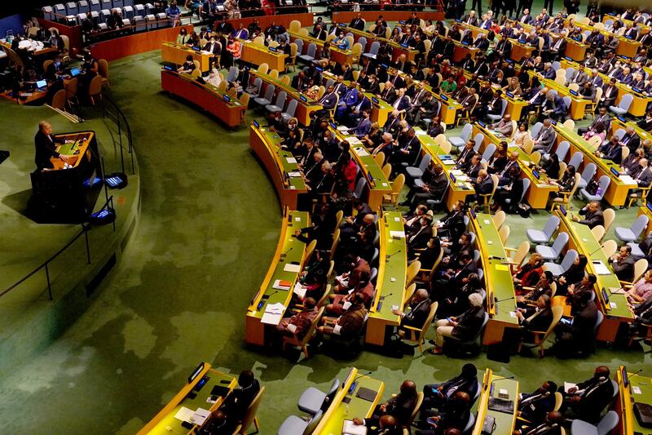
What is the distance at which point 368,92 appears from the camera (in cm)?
1909

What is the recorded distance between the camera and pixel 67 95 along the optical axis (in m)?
17.3

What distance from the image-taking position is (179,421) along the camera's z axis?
7758 millimetres

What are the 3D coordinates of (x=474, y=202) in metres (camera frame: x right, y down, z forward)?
(3.42, -0.34, 14.40)

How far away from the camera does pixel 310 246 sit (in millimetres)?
11445

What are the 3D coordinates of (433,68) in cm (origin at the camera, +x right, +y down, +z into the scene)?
(353, -488, 2062)

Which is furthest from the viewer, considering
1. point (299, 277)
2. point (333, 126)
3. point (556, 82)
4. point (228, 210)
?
point (556, 82)

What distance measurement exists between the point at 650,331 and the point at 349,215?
6.04 metres

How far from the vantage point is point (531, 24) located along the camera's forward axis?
2723 cm

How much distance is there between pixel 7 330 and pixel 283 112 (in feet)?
35.2

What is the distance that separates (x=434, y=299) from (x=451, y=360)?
1.43 metres

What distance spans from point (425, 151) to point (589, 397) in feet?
26.0

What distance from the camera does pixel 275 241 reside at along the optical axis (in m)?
13.0

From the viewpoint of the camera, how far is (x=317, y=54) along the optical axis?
74.5 feet

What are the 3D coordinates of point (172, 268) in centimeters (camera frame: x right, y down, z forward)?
(-291, 96, 1187)

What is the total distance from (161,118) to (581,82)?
44.1 feet

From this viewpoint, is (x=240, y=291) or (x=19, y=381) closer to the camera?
(x=19, y=381)

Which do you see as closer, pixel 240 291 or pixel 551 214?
pixel 240 291

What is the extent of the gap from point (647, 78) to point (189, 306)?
17.2 m

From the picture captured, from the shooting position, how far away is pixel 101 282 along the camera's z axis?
1102 centimetres

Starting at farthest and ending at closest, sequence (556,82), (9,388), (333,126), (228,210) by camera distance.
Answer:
(556,82), (333,126), (228,210), (9,388)

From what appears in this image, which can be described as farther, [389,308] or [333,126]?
[333,126]

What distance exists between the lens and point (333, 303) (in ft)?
34.9
